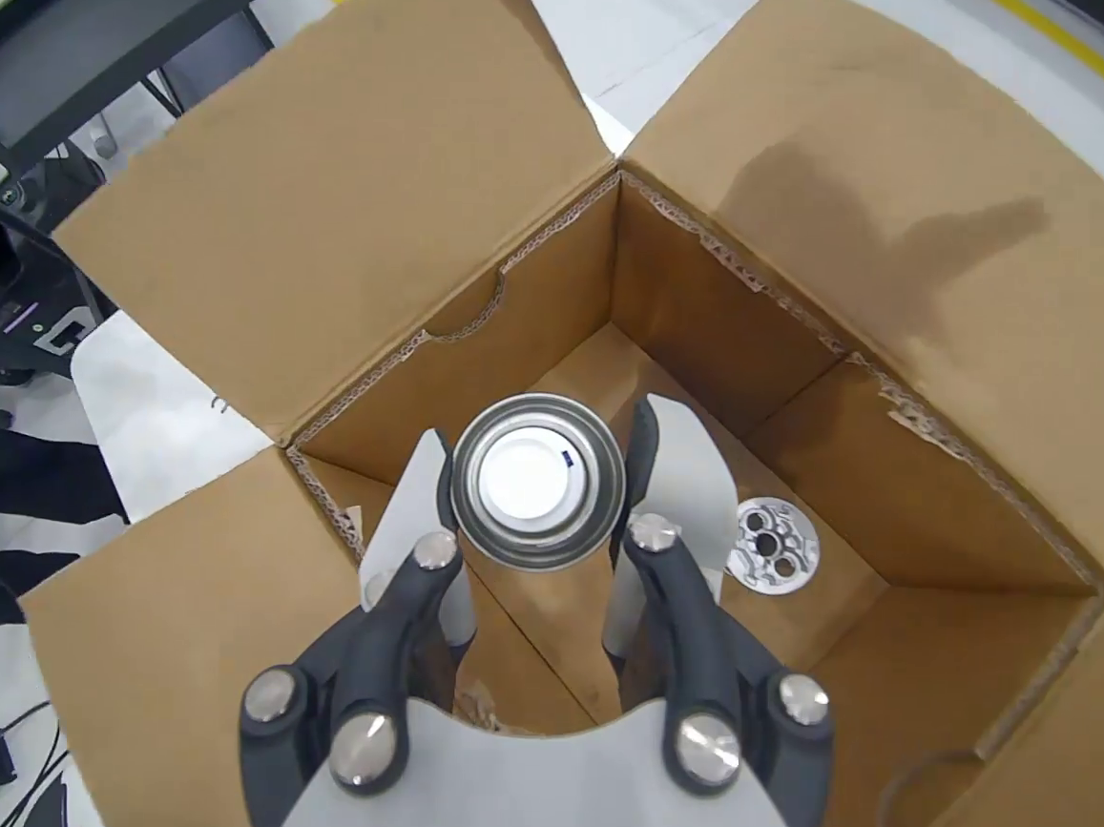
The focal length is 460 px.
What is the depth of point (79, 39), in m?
0.408
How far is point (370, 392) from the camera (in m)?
0.232
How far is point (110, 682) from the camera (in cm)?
16.8
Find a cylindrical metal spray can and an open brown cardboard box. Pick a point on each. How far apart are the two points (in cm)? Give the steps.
Cylindrical metal spray can: pixel (537, 482), depth: about 10.3 cm
Open brown cardboard box: pixel (341, 195), depth: about 19.7 cm
Difference in the image plane: about 14.2 cm
Depth difference = 19.7 - 10.3 = 9.4 cm
Total distance = sqrt(difference in the image plane^2 + depth difference^2) = sqrt(14.2^2 + 9.4^2) = 17.0 cm
